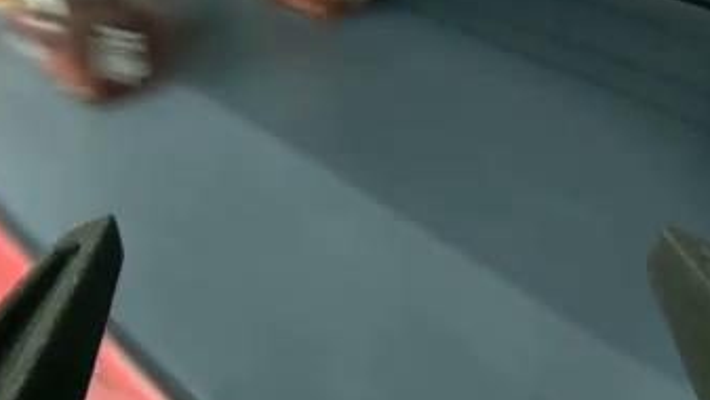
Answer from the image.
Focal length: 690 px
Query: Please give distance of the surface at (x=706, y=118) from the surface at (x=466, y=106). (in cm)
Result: 12.9
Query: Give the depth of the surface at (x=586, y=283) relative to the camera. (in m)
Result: 0.289
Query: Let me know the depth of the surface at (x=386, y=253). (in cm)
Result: 30.4
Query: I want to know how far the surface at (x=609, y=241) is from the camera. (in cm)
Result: 30.9
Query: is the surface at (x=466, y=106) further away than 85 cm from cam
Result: No
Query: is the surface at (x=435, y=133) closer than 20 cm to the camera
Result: No
